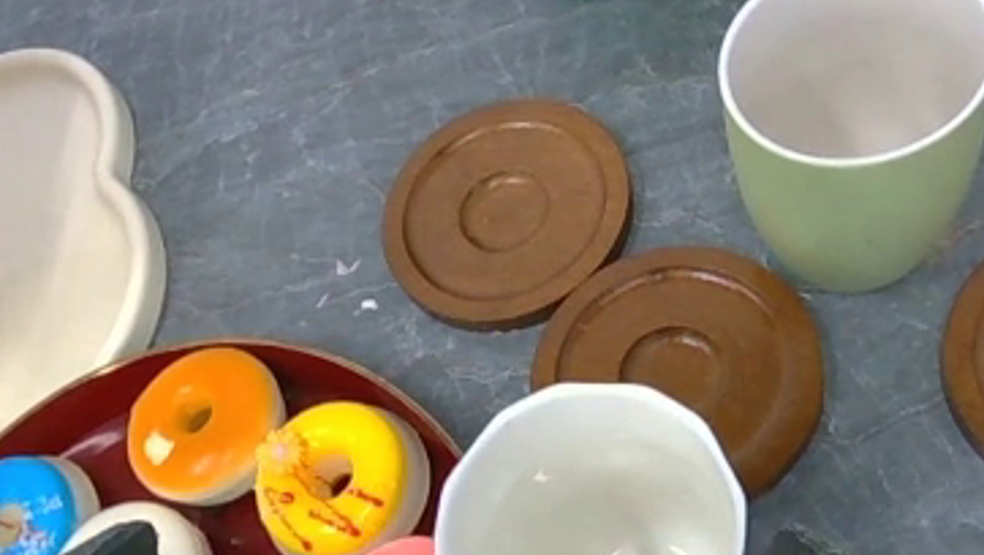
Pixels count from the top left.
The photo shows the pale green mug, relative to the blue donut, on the right.
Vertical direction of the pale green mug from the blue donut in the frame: up
